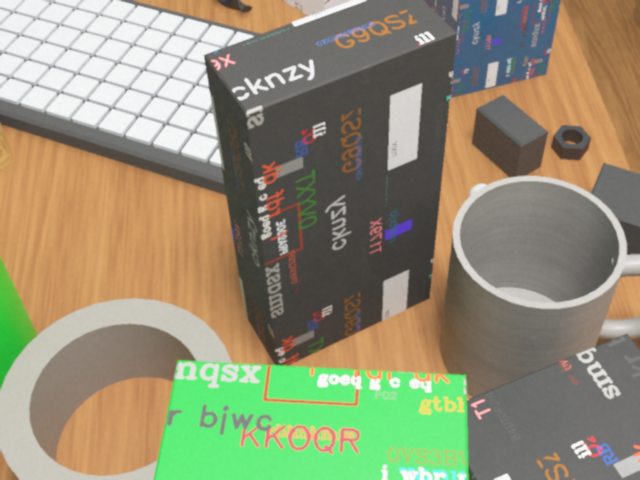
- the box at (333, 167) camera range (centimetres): 38
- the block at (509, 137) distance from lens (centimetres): 53
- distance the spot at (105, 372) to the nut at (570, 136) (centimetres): 31
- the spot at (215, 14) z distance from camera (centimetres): 66
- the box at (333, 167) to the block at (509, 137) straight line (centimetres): 18
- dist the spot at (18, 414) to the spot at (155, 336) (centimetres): 7
